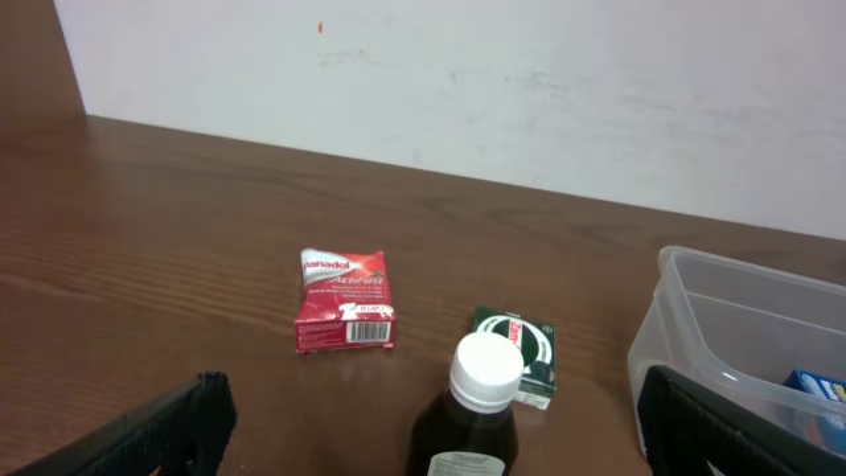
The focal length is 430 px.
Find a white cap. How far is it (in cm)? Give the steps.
Position in the image: (485, 372)
Edges: (475, 410), (497, 335)
Size in the image = sqrt((497 - 475)^2 + (410 - 335)^2) = 78 px
Actual size: about 3.3 cm
Depth = focal length * actual size / size in the image = 430 * 3.3 / 78 = 18.2 cm
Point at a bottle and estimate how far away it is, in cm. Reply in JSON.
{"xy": [465, 431], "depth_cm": 18.5}
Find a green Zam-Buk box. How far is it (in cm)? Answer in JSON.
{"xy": [533, 336], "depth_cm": 31.6}
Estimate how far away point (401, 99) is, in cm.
56.0
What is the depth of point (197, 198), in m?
0.47
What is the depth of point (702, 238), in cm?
55.7
